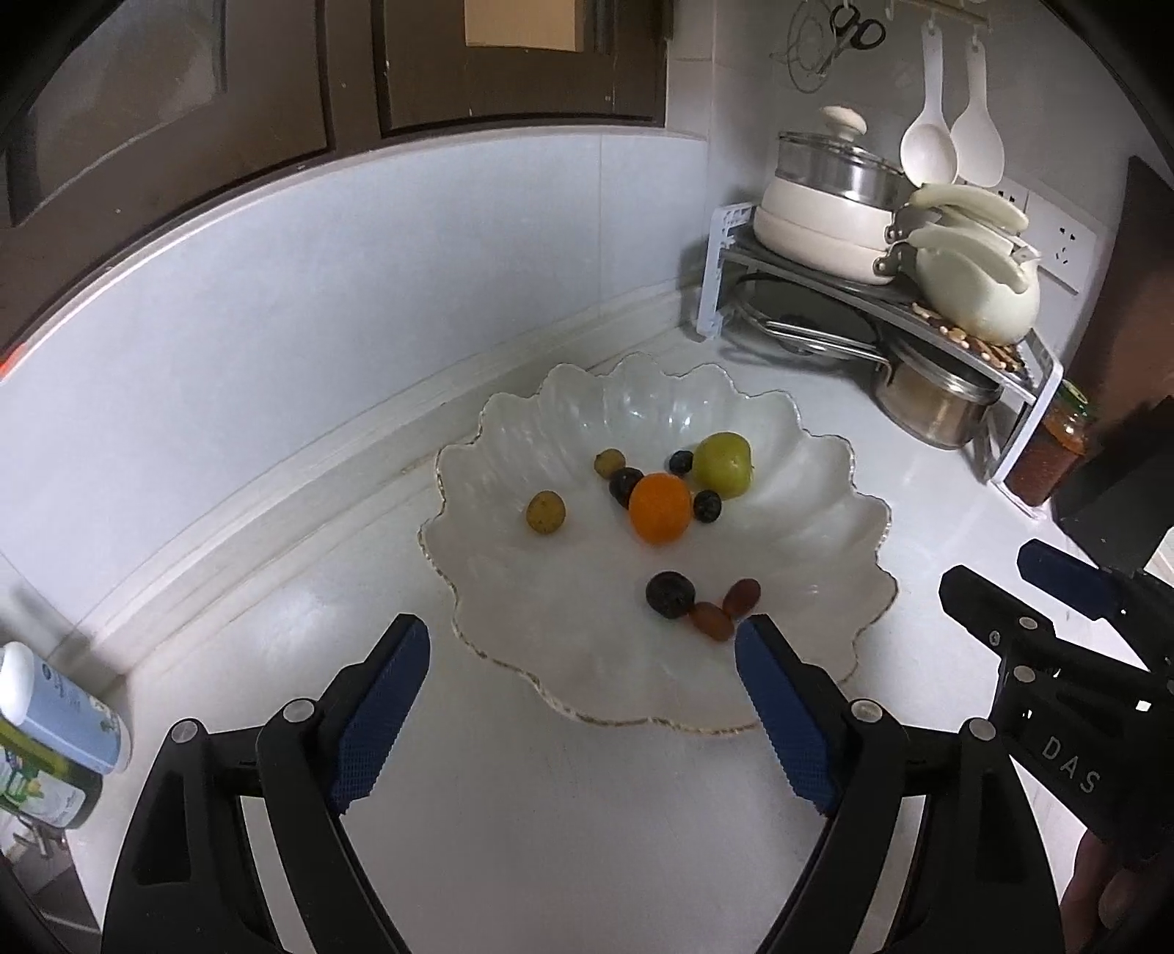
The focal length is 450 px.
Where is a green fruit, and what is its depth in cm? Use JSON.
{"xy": [723, 468], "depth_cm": 30.1}
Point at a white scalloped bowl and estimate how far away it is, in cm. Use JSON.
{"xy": [556, 607], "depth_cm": 26.8}
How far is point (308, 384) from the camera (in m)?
0.270
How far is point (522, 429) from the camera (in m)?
0.315
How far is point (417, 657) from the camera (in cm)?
10.4
